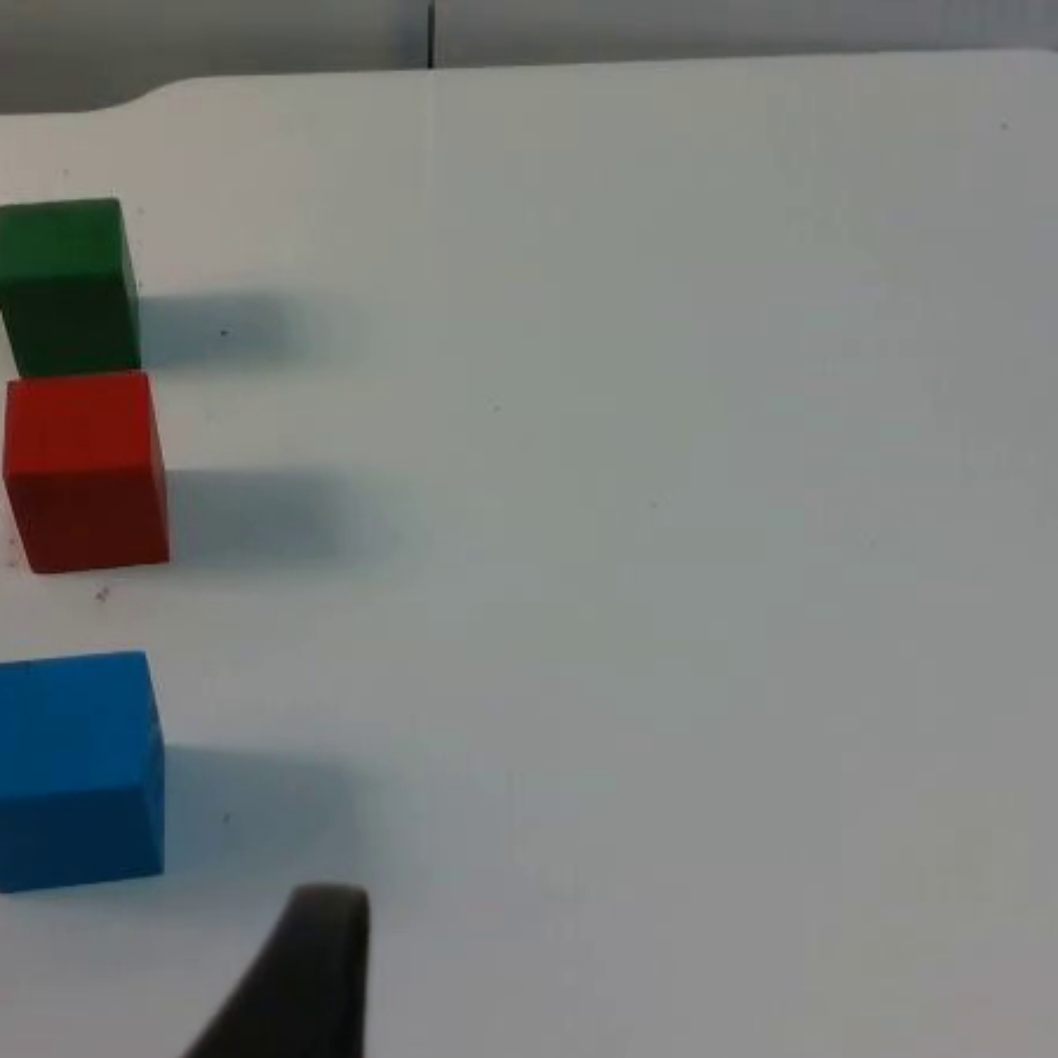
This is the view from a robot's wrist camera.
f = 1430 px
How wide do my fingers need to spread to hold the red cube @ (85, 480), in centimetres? about 5.2 centimetres
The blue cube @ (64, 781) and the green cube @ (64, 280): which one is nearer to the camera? the blue cube
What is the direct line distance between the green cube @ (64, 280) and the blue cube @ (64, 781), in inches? about 9.2 inches
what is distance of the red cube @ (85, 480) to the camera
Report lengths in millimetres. about 486 millimetres
